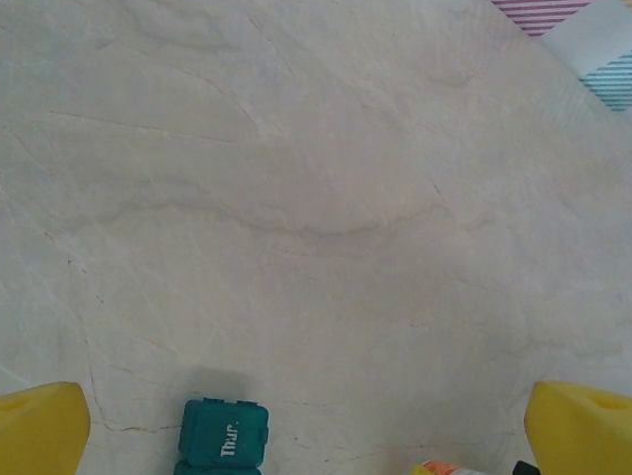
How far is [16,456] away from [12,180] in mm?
176

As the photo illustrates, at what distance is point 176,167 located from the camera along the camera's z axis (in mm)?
250

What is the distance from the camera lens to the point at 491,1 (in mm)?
484

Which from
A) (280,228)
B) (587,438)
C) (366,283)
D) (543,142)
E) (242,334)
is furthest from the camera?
(543,142)

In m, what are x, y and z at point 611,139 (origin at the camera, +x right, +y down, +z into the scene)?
(0.369, -0.123, 0.554)

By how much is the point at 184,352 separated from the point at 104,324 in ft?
0.141

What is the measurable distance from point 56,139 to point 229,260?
0.110 metres

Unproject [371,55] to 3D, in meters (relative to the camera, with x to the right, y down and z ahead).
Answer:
(0.045, -0.148, 0.357)

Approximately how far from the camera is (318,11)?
13.28 inches

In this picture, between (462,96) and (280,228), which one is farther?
(462,96)

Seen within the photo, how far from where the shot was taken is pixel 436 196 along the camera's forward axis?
0.360 metres

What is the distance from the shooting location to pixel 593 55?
52.0cm

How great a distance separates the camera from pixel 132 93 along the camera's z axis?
0.807ft

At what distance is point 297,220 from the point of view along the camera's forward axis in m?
0.285

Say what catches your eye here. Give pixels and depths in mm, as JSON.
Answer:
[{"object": "containers", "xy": [223, 462], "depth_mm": 206}]

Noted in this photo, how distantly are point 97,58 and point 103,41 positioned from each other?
0.038 ft

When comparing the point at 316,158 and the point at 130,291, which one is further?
the point at 316,158

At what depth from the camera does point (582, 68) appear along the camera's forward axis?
1.766ft
